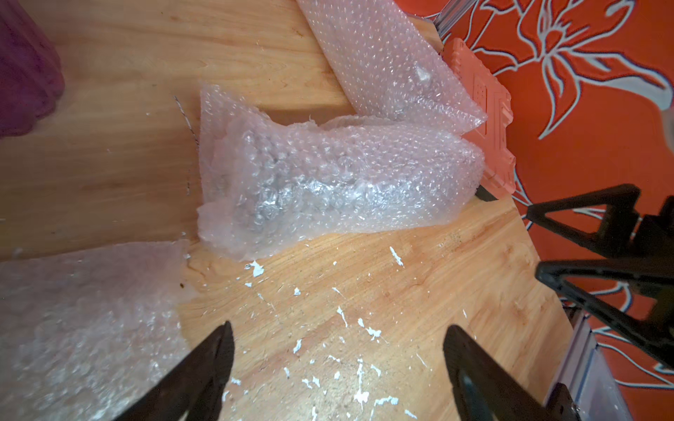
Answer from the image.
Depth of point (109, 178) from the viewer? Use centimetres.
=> Close to 18.4 centimetres.
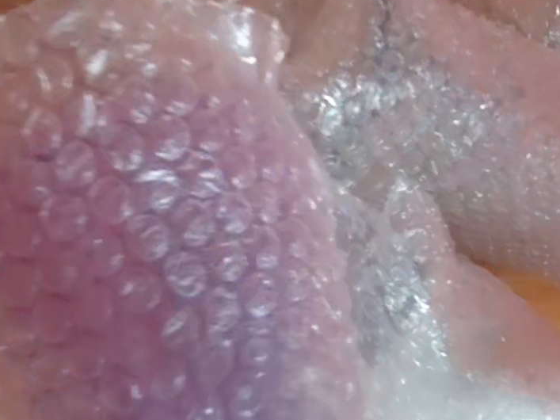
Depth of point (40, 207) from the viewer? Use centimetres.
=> Close to 11.6 centimetres.
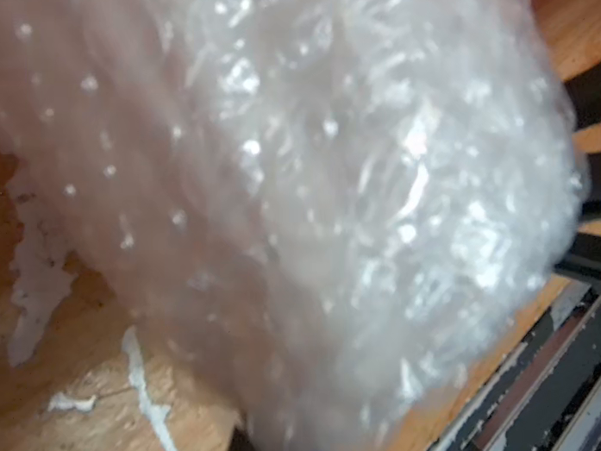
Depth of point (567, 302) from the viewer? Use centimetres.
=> Close to 25.8 centimetres.
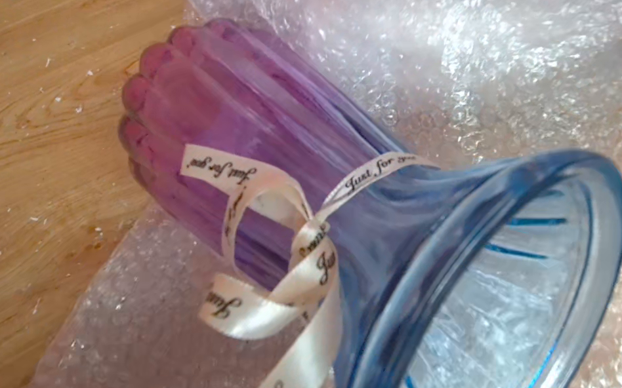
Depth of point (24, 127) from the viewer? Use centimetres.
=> Close to 32.4 centimetres.
